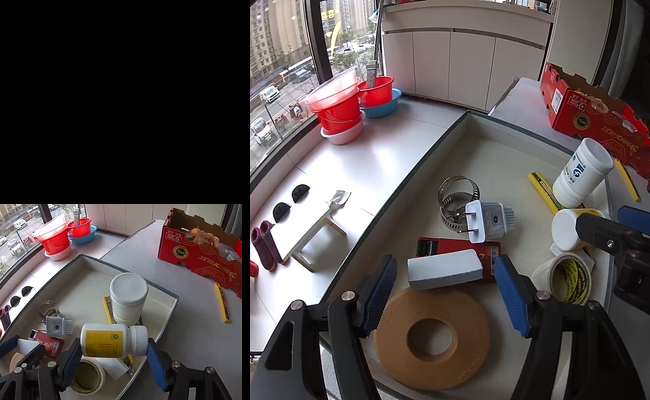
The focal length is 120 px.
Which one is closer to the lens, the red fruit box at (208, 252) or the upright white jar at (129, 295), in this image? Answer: upright white jar
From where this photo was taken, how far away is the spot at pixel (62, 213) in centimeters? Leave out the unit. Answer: 110.8
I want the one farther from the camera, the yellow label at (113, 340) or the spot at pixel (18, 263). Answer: spot at pixel (18, 263)
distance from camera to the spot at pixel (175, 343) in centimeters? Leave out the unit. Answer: 16.9
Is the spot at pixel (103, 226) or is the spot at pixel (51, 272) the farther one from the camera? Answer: spot at pixel (103, 226)
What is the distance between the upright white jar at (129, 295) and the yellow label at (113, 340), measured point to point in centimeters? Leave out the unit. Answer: 4.4
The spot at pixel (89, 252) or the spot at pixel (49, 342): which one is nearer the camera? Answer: spot at pixel (49, 342)
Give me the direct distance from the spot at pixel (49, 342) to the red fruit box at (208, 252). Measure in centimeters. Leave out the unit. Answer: 33.3
